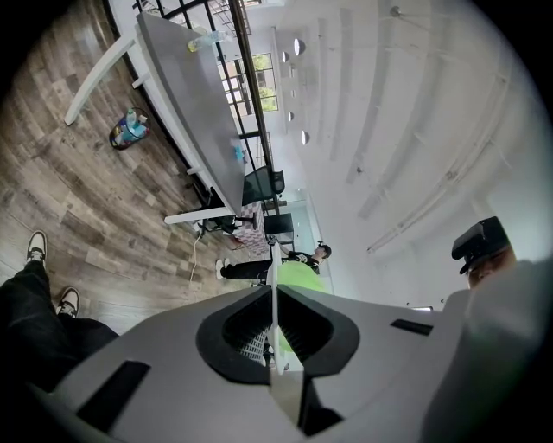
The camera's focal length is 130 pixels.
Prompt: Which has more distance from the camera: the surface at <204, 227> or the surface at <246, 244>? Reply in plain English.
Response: I think the surface at <246, 244>.

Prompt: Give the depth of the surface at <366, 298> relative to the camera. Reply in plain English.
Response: Close to 2.78 m.

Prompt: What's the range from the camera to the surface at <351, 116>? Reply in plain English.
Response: I'd say 2.98 m.

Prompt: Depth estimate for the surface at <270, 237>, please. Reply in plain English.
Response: The camera is 2.11 m from the surface at <270, 237>.

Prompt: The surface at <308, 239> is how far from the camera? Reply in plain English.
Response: Roughly 4.96 m from the viewpoint.

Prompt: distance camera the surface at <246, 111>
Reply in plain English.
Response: I'd estimate 5.11 m.

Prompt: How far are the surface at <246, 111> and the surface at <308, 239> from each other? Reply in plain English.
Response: approx 6.56 m

